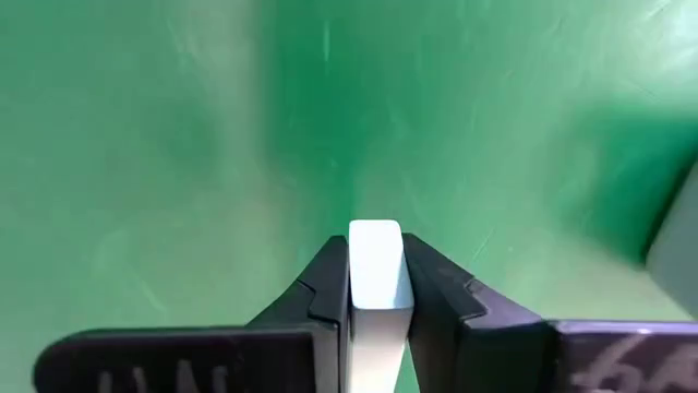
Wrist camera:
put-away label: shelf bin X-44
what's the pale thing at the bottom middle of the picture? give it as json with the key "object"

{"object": "white rectangular block"}

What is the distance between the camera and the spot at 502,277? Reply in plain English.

Roughly 0.169m from the viewpoint.

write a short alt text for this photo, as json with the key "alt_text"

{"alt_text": "a black gripper holding a white block over a shiny, scuffed green surface"}

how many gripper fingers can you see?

there are two gripper fingers.

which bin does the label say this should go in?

bin X-44

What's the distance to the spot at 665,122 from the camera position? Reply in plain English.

About 0.151m.

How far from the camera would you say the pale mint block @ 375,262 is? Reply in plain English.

Somewhere near 0.089m.

